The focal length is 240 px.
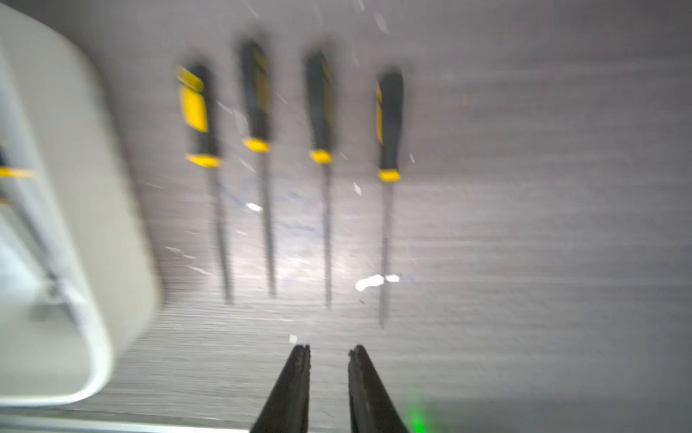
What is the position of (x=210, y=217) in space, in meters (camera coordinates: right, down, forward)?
(-0.102, -0.001, 0.199)

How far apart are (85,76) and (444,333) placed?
0.317 meters

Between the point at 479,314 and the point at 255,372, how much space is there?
209 mm

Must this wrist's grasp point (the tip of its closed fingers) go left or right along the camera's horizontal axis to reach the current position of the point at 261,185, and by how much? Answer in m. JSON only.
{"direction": "left", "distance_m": 0.057}

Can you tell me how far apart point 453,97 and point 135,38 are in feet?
0.732

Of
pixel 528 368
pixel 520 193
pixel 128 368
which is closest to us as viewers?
pixel 520 193

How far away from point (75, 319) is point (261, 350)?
0.177 m

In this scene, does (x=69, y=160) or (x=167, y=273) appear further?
(x=167, y=273)

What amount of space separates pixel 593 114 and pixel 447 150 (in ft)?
0.295

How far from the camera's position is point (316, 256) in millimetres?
198

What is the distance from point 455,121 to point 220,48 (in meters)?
0.167

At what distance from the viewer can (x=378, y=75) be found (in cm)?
16.1

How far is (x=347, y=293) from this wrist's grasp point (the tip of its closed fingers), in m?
0.109

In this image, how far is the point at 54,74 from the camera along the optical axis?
0.140 meters

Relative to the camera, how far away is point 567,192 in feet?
0.547

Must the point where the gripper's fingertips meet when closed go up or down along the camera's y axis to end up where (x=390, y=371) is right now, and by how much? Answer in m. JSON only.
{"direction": "down", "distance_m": 0.079}

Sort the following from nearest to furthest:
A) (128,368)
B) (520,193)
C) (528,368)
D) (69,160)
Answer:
(69,160) < (520,193) < (528,368) < (128,368)

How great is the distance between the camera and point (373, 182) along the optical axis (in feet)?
0.587

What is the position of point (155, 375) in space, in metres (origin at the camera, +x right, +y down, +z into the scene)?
(-0.183, 0.150, 0.248)

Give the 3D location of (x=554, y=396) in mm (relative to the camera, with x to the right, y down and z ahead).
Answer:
(190, 143, 207)

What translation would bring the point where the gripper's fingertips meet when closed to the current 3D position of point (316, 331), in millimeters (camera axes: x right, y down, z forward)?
(-16, 43, 121)

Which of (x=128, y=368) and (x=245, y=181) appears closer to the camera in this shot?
(x=245, y=181)

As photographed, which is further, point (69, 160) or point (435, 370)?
point (435, 370)

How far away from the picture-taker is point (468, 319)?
0.198 m

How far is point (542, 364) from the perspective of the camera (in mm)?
201

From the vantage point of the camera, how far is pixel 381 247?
7.51 inches

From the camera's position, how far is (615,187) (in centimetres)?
16.3
